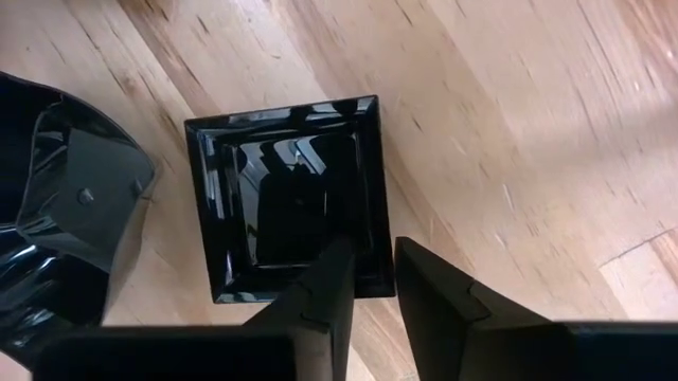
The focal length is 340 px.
How far must the arm move sideways so the gripper is aligned with the glossy black mini plate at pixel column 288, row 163? -> About 2.8cm to the left, I think.
Identify whether the end effector should move up or down in the wrist image to point at the glossy black mini plate. -> Up from the camera's view.
How far ahead along the tool axis is the glossy black mini plate from the TCP? -> About 1.1cm.
